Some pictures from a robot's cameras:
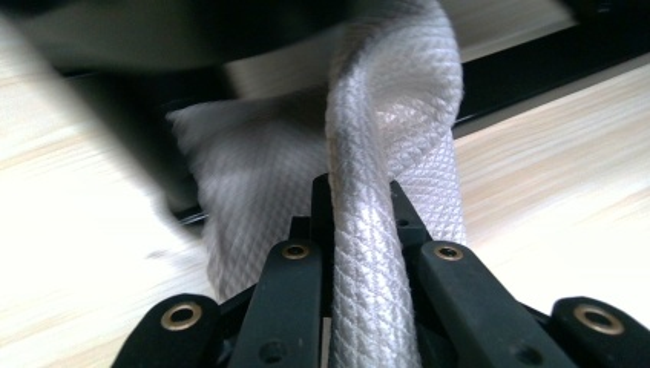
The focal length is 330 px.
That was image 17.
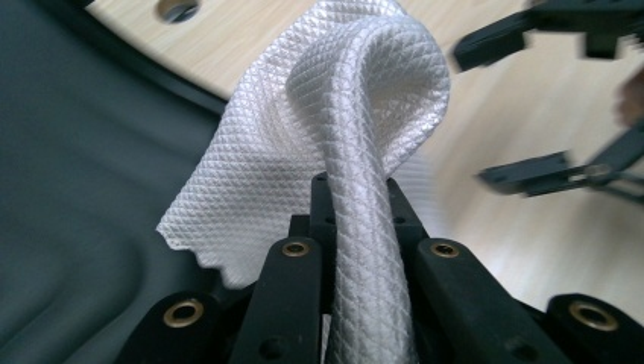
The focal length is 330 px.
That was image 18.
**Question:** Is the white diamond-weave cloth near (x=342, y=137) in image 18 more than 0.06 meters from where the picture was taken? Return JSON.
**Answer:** {"value": true}

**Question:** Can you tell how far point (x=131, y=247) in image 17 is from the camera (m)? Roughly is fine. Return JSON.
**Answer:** {"value_m": 0.12}

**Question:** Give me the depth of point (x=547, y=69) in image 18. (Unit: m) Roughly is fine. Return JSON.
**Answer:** {"value_m": 0.33}

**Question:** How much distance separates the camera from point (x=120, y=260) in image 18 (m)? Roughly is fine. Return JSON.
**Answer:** {"value_m": 0.26}

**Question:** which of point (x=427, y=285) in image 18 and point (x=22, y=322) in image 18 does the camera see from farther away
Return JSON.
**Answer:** {"value": "point (x=22, y=322) in image 18"}

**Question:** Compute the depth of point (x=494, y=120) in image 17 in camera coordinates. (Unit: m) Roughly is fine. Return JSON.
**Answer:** {"value_m": 0.15}

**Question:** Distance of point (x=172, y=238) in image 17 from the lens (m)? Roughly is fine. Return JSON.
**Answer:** {"value_m": 0.12}

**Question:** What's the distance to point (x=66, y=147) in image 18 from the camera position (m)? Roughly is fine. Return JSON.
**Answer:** {"value_m": 0.30}

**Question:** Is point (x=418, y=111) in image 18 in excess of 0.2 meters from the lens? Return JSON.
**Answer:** {"value": false}

